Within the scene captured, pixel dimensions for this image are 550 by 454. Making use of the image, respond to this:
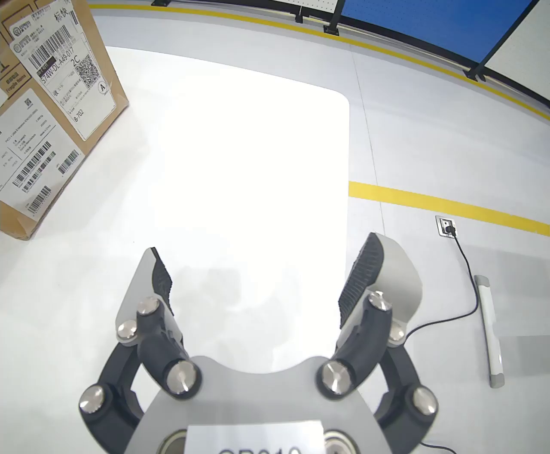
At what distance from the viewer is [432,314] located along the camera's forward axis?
2.716 feet

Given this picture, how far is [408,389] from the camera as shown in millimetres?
68

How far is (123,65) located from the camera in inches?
13.26

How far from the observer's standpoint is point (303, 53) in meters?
1.426

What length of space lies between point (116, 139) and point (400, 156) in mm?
1329

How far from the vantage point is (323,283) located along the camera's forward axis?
0.234m

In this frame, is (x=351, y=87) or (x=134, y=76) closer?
(x=134, y=76)

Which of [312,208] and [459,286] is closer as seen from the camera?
[312,208]

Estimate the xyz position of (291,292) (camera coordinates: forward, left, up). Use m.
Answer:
(0.227, -0.022, -0.071)

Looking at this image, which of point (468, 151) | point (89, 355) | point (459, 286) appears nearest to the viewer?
point (89, 355)

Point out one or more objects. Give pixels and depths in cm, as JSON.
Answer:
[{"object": "grey bar", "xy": [489, 330], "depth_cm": 82.2}]

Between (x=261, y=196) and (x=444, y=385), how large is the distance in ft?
3.404

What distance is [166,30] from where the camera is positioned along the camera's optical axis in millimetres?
1430

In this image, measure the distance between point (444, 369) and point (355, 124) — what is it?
1257 millimetres

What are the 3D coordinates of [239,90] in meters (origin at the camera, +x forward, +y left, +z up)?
(0.341, 0.053, 0.234)

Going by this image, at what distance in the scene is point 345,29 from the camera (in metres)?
1.618

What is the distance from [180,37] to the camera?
1.407 meters

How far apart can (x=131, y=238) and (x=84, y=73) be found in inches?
7.98
